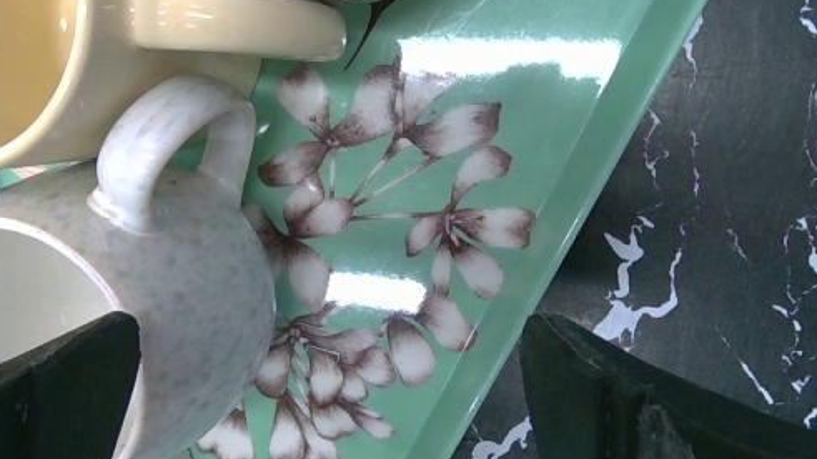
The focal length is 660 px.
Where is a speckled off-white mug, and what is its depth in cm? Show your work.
Position in the image: (142, 236)
Opposite edges: (35, 177), (202, 433)
Span in the image = √((202 − 35)² + (433 − 177)²) = 306 px
Actual span ≈ 8.4 cm
Distance from the camera = focal length × actual span / span in the image = 660 × 8.4 / 306 = 18.1 cm
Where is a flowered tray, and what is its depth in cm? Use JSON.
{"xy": [435, 165], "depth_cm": 21.9}
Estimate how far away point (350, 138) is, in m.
0.224
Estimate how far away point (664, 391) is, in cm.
9.5
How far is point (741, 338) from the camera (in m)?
0.212
